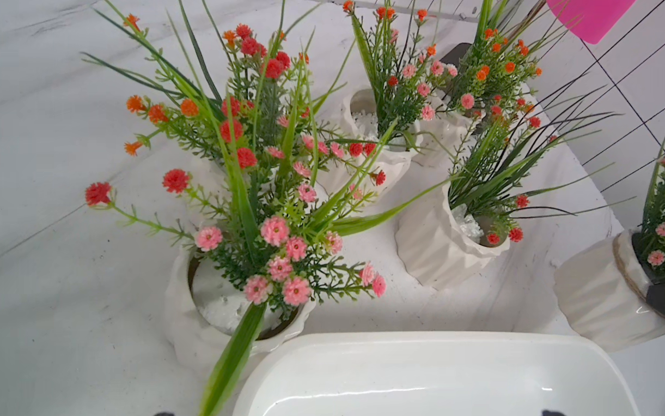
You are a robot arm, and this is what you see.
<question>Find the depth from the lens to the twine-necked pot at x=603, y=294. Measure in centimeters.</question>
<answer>About 31.2 cm.</answer>
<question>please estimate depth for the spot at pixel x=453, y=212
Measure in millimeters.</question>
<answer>It's roughly 351 mm from the lens.</answer>
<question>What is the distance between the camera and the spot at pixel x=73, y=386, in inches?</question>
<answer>Somewhere near 8.9 in.</answer>
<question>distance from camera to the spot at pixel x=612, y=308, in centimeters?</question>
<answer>I'd estimate 30.8 cm.</answer>
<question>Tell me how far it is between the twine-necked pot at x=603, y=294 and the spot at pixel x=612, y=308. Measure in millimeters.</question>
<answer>About 12 mm apart.</answer>
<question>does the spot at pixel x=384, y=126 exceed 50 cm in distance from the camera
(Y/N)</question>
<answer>N</answer>
